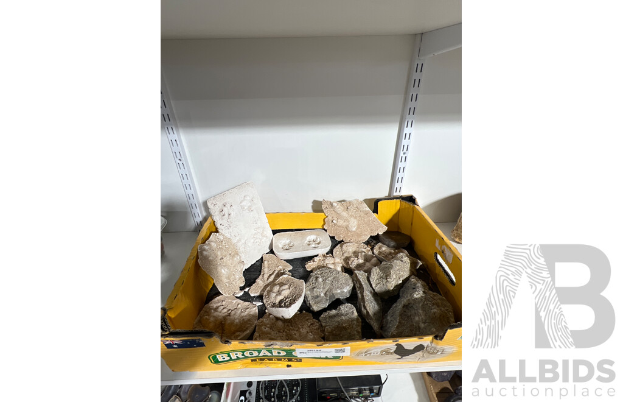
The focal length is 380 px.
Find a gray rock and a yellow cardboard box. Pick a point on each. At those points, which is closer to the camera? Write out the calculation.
Gray rock: pixel (417, 312), depth ~ 68.4 cm
Yellow cardboard box: pixel (314, 354), depth ~ 56.6 cm
Depths: 56.6 < 68.4
Closer to the camera: yellow cardboard box
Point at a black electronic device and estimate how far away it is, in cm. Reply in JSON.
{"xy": [349, 387], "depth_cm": 74.8}
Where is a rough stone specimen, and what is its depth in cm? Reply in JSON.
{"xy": [242, 221], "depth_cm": 87.2}
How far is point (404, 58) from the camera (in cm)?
83.1
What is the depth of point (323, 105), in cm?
88.3
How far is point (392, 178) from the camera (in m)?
0.999
